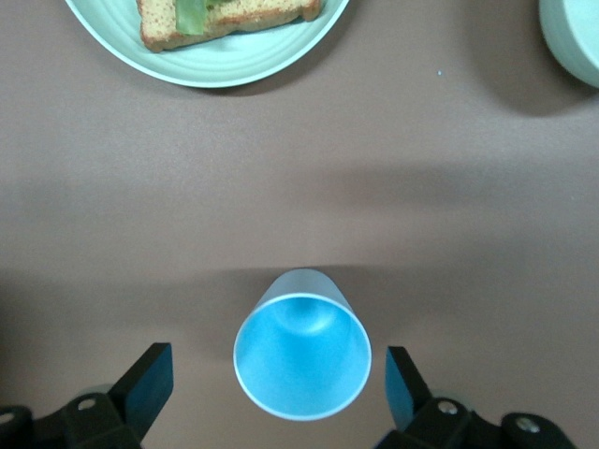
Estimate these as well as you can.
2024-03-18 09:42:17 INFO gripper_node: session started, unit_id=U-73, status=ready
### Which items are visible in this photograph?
A plate with bread and something green on it, a blue cup, part of a rounded pale green dish and two black gripper jaws are visible on a greyish surface.

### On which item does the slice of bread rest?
On the plate

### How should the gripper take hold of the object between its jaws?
Gently, by its opposite sides

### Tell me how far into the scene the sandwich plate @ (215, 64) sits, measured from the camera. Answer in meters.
0.246

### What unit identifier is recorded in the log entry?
U-73

